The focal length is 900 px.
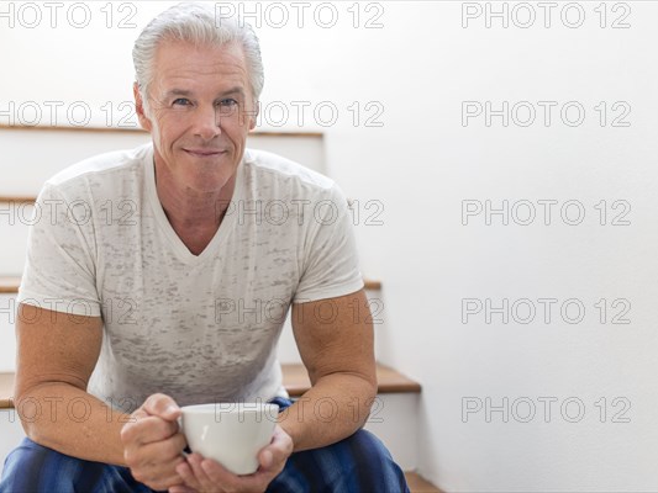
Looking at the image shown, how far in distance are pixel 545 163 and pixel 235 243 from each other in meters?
0.47

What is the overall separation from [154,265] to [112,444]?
0.28 metres

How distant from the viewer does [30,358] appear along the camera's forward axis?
3.95ft

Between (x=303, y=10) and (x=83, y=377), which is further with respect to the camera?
(x=303, y=10)

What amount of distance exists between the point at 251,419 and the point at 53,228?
443 millimetres

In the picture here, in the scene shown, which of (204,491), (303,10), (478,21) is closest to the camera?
(204,491)

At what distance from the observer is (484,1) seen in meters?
1.49

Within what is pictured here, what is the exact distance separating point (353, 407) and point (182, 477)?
0.29 m

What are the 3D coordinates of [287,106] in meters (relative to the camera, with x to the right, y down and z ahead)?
(-0.13, -0.42, 2.70)

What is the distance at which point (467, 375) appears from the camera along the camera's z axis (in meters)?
1.58

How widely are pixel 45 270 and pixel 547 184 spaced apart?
0.71 m

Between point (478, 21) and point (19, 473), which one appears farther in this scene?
point (478, 21)

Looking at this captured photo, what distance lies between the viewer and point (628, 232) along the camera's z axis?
3.65 ft

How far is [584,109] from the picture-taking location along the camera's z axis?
119cm

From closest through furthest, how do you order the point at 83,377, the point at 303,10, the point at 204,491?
the point at 204,491 < the point at 83,377 < the point at 303,10

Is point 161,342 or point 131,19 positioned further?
point 131,19

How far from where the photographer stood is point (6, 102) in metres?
2.65

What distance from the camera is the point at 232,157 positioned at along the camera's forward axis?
4.15ft

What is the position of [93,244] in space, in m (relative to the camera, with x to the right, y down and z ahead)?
(-0.33, 0.00, 1.26)

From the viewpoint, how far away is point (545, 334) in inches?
52.3

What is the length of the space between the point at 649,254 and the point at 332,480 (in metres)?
0.50

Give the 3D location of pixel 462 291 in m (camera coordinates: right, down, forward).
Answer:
(0.23, 0.08, 1.58)

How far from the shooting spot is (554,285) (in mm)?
1294
